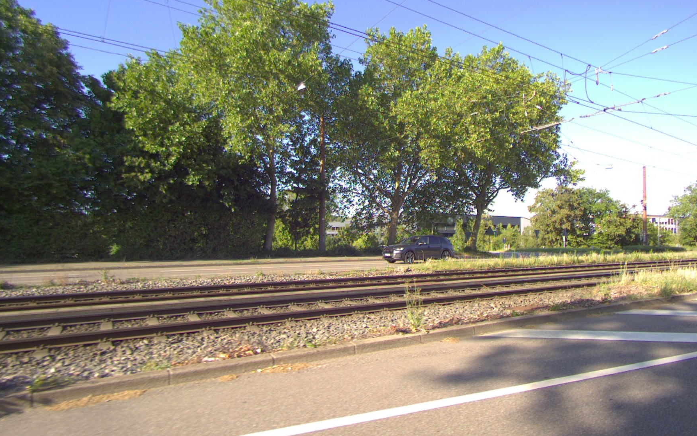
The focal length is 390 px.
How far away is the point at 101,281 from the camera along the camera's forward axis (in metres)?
10.6

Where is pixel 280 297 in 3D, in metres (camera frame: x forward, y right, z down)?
(8.29, -1.43, 1.62)

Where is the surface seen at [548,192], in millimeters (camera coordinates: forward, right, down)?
(73333, 37464, -4516)

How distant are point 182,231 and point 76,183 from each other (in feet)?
20.5

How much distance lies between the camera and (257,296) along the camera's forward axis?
8642 mm

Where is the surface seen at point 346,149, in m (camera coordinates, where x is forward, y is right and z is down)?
(31.69, -0.17, -5.25)

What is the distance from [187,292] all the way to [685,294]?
38.6 feet

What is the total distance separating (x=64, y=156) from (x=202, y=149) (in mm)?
8526

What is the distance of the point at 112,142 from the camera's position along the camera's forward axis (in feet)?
75.4

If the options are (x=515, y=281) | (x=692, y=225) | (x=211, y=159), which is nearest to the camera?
(x=515, y=281)

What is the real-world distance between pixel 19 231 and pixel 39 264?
12.0 feet

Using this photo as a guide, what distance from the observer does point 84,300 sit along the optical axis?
7801mm

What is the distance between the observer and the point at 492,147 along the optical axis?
3202 centimetres

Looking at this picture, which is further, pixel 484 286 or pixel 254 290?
pixel 484 286

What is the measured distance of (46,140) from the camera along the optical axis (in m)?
22.5

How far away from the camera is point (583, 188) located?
75.9m

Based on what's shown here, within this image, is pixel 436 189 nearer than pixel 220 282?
No

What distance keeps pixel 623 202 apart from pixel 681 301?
3149 inches

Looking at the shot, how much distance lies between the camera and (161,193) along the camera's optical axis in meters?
23.7

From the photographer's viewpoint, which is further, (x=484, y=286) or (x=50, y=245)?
(x=50, y=245)

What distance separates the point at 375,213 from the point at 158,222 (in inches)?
961

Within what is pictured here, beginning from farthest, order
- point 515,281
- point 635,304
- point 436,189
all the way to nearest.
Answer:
point 436,189
point 515,281
point 635,304

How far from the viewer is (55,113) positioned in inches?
901
